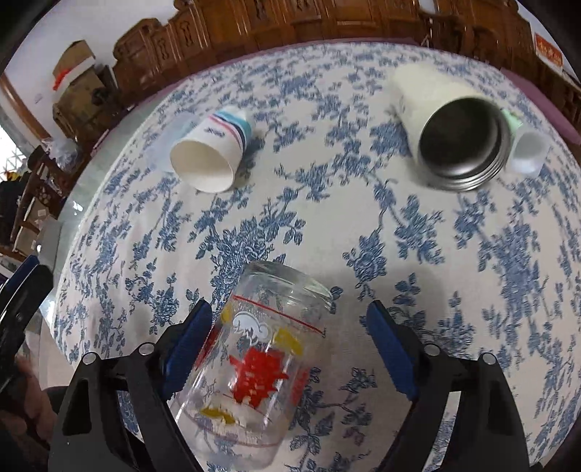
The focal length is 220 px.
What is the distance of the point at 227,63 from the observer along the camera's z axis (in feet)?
2.923

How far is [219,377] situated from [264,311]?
36 mm

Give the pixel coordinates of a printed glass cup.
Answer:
(254,363)

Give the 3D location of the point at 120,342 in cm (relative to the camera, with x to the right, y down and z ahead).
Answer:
(-17.8, 10.2, 16.8)

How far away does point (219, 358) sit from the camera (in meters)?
0.086

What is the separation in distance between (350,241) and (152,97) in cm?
166.9

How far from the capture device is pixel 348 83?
10.49 inches

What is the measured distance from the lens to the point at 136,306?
0.181 meters

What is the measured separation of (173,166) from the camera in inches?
7.65

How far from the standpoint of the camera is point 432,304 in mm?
122

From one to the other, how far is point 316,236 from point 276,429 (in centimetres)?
13.1

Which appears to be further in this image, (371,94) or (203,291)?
(371,94)

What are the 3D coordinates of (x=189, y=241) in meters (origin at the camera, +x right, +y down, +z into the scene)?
(-0.094, -0.003, 0.198)

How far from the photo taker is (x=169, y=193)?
242 millimetres

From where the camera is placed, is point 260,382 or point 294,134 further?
point 294,134

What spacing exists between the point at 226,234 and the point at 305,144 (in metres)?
0.123

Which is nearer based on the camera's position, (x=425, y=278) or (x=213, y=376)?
(x=213, y=376)

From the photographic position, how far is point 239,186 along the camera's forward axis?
0.212m
